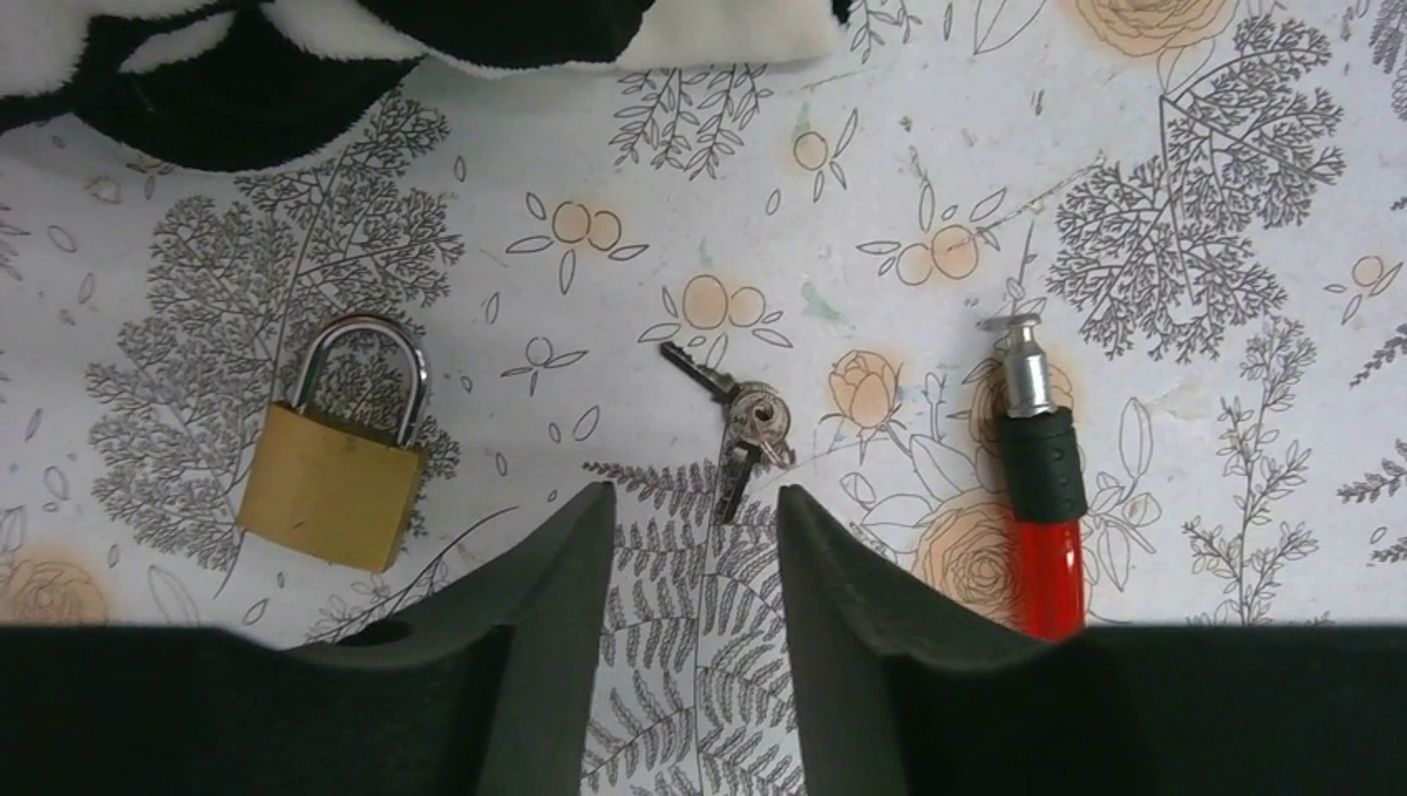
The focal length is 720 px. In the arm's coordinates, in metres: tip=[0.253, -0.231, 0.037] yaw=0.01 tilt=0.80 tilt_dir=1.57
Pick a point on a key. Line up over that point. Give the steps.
Key: pixel (740, 422)
Going straight down, the gripper lands at: (696, 472)
Gap right in the image ≈ 0.010 m
Gap up in the image ≈ 0.012 m
Image right, in the arm's axes = (cos(yaw), sin(yaw)) = (cos(0.01), sin(0.01)) = (1.000, 0.010)
Image up, in the arm's axes = (-sin(yaw), cos(yaw)) = (-0.010, 1.000)
Move = gap right × image right + gap up × image up = 0.010 × (1.000, 0.010) + 0.012 × (-0.010, 1.000) = (0.010, 0.012) m
Goal = tip + move = (0.253, -0.231) + (0.010, 0.012) = (0.263, -0.219) m
Distance to move = √(0.010² + 0.012²) = 0.016 m
Lined up already (within 0.02 m)? 0.016 < 0.02, so yes
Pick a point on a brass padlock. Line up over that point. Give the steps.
Brass padlock: pixel (334, 461)
Going straight down, the gripper lands at: (696, 472)
Gap right in the image ≈ -0.083 m
Gap up in the image ≈ 0.004 m
Image right, in the arm's axes = (cos(yaw), sin(yaw)) = (cos(0.01), sin(0.01)) = (1.000, 0.010)
Image up, in the arm's axes = (-sin(yaw), cos(yaw)) = (-0.010, 1.000)
Move = gap right × image right + gap up × image up = -0.083 × (1.000, 0.010) + 0.004 × (-0.010, 1.000) = (-0.083, 0.003) m
Goal = tip + move = (0.253, -0.231) + (-0.083, 0.003) = (0.170, -0.228) m
Distance to move = √((-0.083)² + 0.003²) = 0.083 m
Lined up already (within 0.02 m)? 0.083 ≥ 0.02, so no
